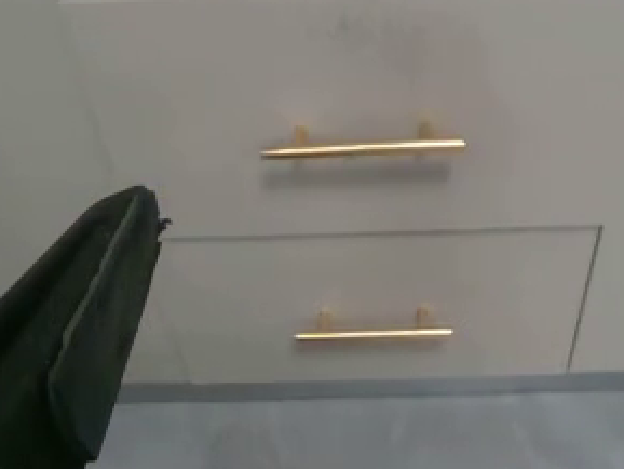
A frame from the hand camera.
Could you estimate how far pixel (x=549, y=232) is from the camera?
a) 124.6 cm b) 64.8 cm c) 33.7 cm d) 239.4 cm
b)
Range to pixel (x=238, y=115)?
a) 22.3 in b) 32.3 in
a)
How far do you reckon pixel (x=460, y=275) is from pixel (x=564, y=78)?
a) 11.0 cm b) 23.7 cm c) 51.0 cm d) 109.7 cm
b)
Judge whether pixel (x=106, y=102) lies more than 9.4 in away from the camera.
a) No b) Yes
b)
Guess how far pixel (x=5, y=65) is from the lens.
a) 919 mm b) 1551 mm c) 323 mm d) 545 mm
d)
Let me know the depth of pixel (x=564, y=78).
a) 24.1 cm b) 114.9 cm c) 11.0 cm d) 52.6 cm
d)
